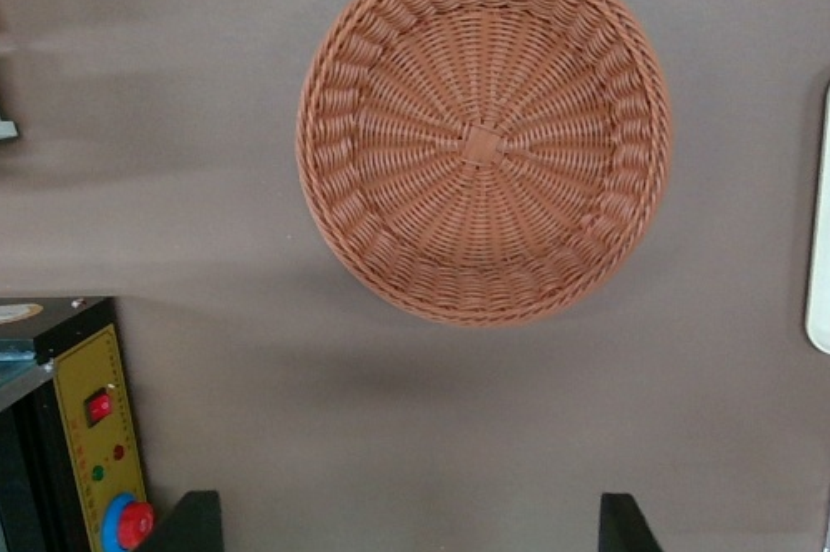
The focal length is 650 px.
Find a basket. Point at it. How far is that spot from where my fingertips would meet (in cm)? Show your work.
Where the fingertips would meet: pixel (415, 503), depth ≈ 16.3 cm
Basket: pixel (483, 125), depth ≈ 54.1 cm
Forward = object depth − fingertip depth = 54.1 − 16.3 = 37.8 cm
Right of the fingertips ≈ 2.8 cm
Down from the fingertips ≈ -19.6 cm
Total distance = √(forward² + right² + down²) = √(37.8² + 2.8² + (-19.6)²) = 42.7 cm
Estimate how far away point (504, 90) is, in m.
0.53
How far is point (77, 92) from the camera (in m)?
0.55
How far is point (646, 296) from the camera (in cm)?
59.7
